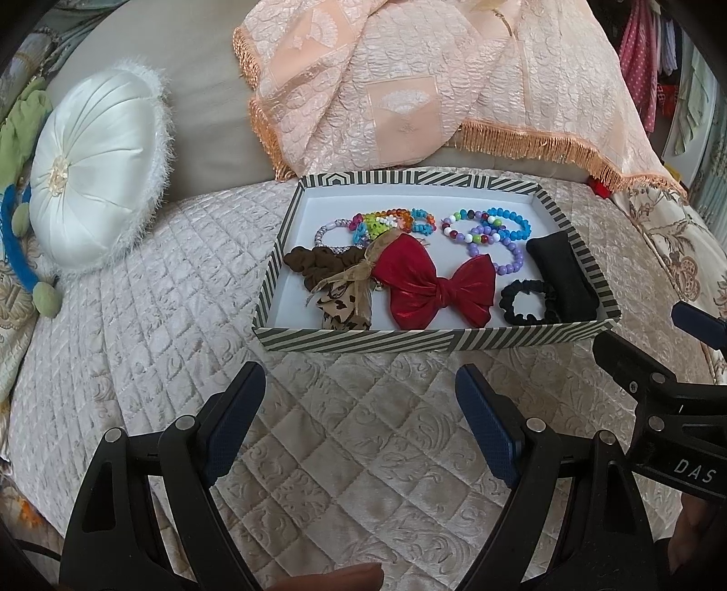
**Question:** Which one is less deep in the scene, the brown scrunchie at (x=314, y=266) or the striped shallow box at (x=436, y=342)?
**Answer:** The striped shallow box

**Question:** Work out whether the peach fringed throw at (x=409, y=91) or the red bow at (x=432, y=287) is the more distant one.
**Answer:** The peach fringed throw

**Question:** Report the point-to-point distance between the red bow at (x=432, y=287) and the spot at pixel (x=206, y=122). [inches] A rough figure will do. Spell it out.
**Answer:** Eighteen inches

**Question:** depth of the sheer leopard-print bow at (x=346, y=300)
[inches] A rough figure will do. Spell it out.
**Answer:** Eight inches

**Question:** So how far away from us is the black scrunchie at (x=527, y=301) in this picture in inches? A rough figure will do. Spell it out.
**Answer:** Nine inches

